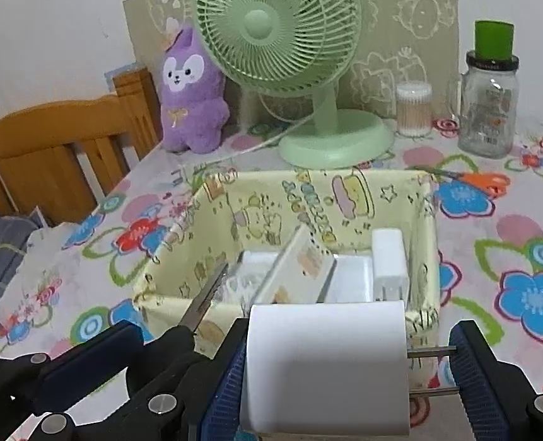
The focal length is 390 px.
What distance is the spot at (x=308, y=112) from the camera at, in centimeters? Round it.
67 centimeters
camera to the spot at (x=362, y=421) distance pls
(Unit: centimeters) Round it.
9 centimeters
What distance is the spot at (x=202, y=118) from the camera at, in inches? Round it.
24 inches
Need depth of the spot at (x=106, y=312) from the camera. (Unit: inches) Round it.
15 inches
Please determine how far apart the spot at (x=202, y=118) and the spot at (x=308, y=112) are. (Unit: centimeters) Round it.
19 centimeters
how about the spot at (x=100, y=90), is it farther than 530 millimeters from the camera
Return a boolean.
true
